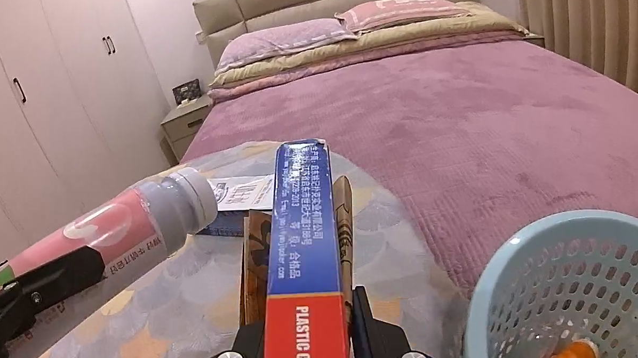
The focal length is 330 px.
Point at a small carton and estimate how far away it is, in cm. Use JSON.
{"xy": [306, 346], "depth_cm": 6.8}
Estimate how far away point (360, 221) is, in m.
0.299
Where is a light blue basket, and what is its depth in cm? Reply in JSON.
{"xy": [603, 276], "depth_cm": 26.1}
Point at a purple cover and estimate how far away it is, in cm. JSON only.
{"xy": [489, 139], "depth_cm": 69.1}
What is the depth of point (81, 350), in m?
0.261
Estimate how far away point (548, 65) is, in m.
1.023
